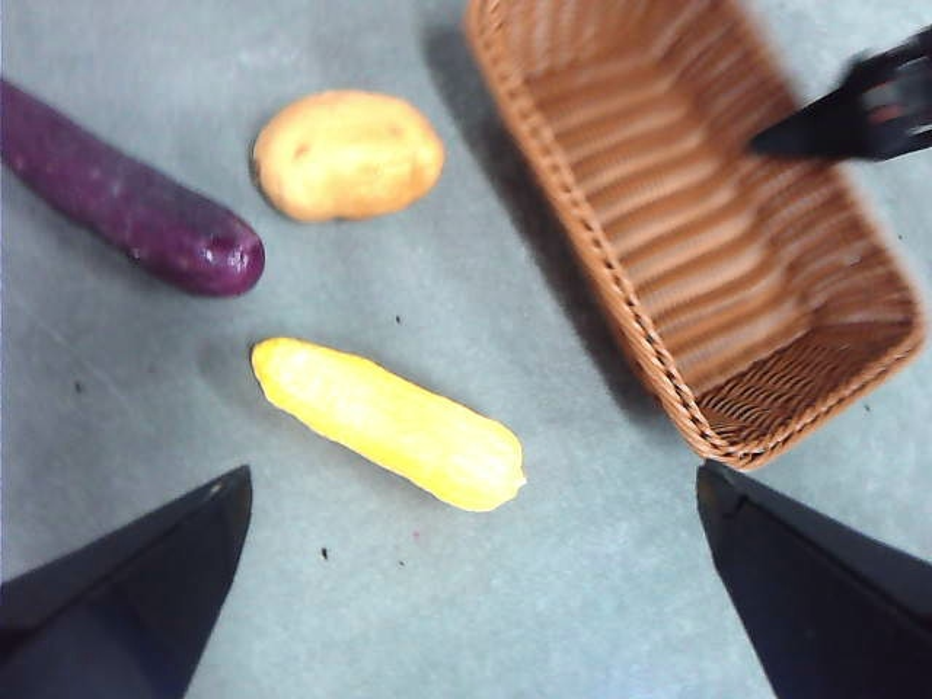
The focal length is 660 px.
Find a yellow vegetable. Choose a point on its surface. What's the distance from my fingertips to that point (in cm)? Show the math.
Where the fingertips would meet: pixel (476, 484), depth ≈ 13.3 cm
Yellow vegetable: pixel (455, 452), depth ≈ 28.8 cm
Forward = object depth − fingertip depth = 28.8 − 13.3 = 15.5 cm
Right of the fingertips ≈ -1.0 cm
Down from the fingertips ≈ 1.8 cm
Total distance = √(forward² + right² + down²) = √(15.5² + (-1.0)² + 1.8²) = 15.6 cm
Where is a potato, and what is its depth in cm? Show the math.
Position in the image: (344, 153)
Edges: (253, 159), (442, 149)
Span in pixels = √((442 − 253)² + (159 − 149)²) = 189 px
Physical span ≈ 9.2 cm
Distance from the camera = focal length × physical span / span in pixels = 660 × 9.2 / 189 = 32.1 cm
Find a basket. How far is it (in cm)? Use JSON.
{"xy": [759, 302], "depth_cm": 43.9}
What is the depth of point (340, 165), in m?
0.31
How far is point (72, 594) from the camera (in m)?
0.08
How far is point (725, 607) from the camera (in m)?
0.37
